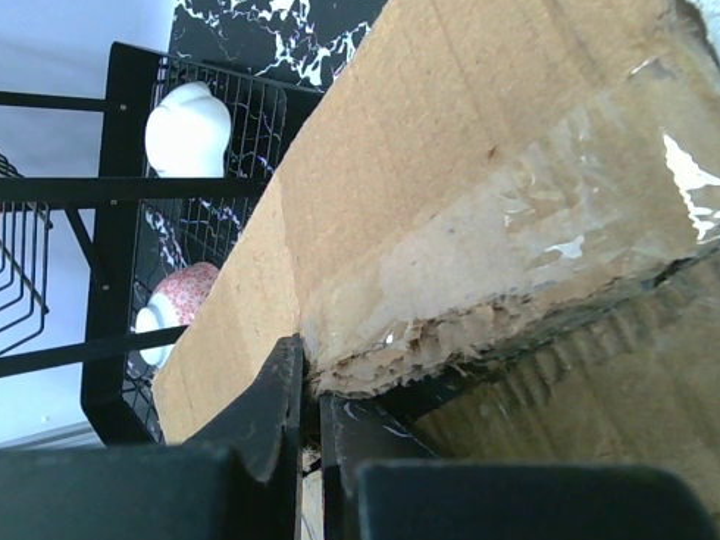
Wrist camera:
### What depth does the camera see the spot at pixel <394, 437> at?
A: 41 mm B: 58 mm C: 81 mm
C: 81 mm

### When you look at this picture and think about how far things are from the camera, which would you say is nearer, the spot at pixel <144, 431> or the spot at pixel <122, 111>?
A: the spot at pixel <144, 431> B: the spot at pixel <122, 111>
B: the spot at pixel <122, 111>

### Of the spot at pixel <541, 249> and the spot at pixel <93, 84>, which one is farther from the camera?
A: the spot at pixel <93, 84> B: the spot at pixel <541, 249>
A: the spot at pixel <93, 84>

